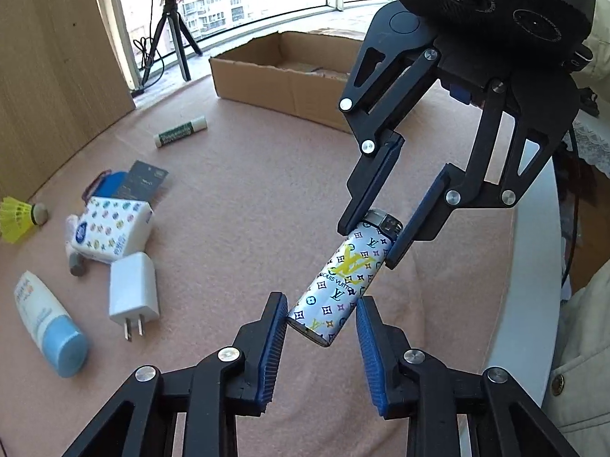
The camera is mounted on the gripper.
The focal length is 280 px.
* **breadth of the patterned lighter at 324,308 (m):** 0.022
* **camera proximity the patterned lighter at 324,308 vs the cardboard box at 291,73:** patterned lighter
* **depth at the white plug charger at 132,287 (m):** 0.160
